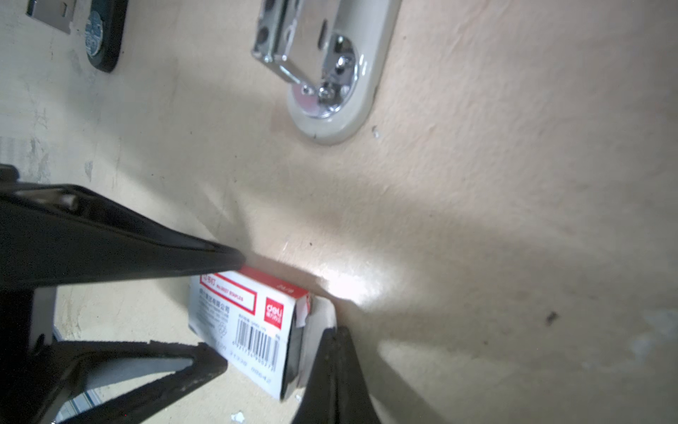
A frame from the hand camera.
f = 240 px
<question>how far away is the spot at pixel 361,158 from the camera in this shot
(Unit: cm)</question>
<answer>Approximately 9.2 centimetres</answer>
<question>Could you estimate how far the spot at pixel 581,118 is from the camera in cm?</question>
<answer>Approximately 6.4 centimetres</answer>
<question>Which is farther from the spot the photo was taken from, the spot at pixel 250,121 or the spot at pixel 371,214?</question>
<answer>The spot at pixel 250,121</answer>
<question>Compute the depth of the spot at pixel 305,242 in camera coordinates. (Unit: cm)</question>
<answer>Approximately 10.5 centimetres</answer>
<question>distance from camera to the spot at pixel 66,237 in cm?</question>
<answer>Approximately 7.1 centimetres</answer>
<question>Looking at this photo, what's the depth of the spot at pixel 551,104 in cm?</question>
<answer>Approximately 6.6 centimetres</answer>
